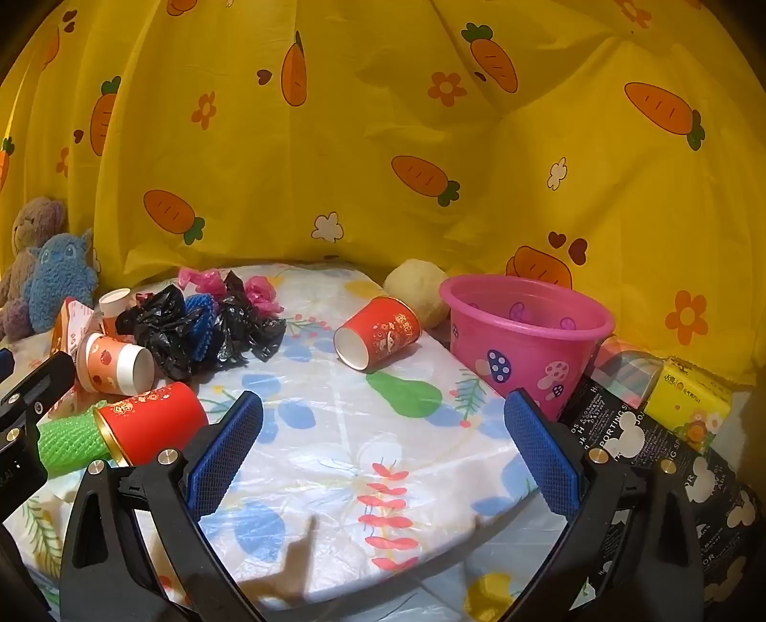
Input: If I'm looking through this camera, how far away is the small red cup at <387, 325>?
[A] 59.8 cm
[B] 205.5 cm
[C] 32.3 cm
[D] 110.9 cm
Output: [C] 32.3 cm
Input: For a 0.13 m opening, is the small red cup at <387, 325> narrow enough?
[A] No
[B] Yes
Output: [B] Yes
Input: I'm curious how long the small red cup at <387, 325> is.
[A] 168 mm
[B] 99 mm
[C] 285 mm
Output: [B] 99 mm
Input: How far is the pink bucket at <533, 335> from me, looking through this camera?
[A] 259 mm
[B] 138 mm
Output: [A] 259 mm
